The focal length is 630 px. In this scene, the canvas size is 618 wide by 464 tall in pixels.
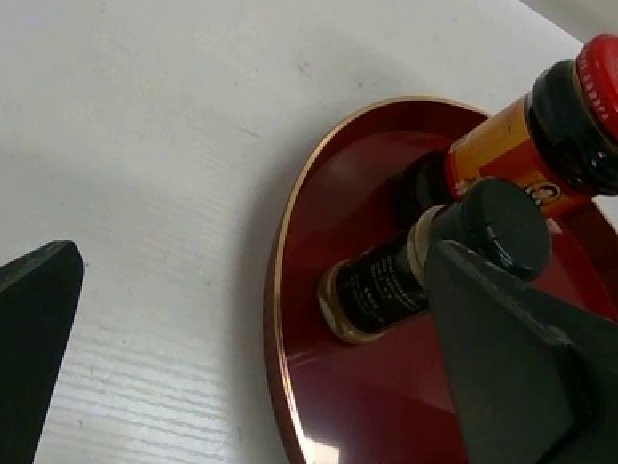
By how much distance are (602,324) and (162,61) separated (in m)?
0.264

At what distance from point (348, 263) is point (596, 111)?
123mm

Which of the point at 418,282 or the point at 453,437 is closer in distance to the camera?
the point at 418,282

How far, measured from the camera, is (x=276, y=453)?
267mm

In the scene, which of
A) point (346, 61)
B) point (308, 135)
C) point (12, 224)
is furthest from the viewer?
point (346, 61)

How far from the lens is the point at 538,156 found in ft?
0.923

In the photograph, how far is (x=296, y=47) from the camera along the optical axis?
369 millimetres

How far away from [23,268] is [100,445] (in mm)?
133

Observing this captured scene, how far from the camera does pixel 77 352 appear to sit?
236mm

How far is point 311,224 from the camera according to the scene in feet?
1.046

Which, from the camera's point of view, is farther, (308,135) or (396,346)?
(308,135)

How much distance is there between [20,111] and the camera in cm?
25.7

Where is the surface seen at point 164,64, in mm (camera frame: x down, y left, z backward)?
(-85, 74, -309)

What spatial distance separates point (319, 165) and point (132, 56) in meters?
0.111

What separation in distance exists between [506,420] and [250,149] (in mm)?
236

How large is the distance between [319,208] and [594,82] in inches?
5.52

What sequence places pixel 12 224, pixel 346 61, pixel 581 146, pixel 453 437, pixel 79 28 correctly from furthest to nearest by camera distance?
pixel 346 61 > pixel 453 437 > pixel 79 28 > pixel 581 146 > pixel 12 224

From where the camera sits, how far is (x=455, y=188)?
319 mm

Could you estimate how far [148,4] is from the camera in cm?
31.8

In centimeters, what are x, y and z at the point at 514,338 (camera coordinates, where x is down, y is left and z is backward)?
(1.6, -3.2, -9.9)

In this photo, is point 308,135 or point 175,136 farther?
point 308,135

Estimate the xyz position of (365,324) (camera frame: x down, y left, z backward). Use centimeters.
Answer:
(4.1, -2.5, -28.7)

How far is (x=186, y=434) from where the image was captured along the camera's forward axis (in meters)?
0.249
